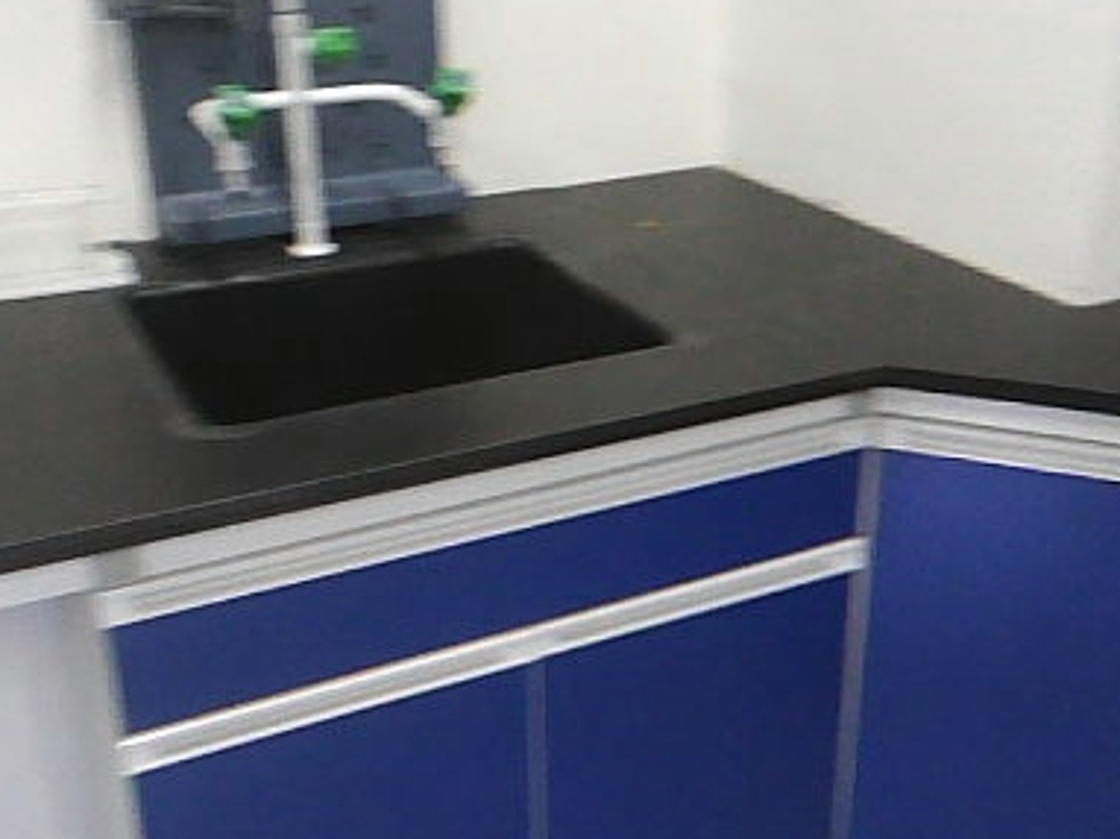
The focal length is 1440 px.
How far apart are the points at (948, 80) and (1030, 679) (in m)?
0.695
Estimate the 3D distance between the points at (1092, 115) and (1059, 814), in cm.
76.0
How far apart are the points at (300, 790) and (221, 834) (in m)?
0.081
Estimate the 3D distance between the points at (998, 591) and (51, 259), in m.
1.105
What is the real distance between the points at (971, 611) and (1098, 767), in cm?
22.9
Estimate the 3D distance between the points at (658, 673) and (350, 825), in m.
0.345
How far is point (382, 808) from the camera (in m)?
1.388
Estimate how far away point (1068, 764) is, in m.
1.584
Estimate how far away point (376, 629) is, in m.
1.304
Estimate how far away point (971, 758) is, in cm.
161.5
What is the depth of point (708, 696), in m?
1.523
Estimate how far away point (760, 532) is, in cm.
147.3
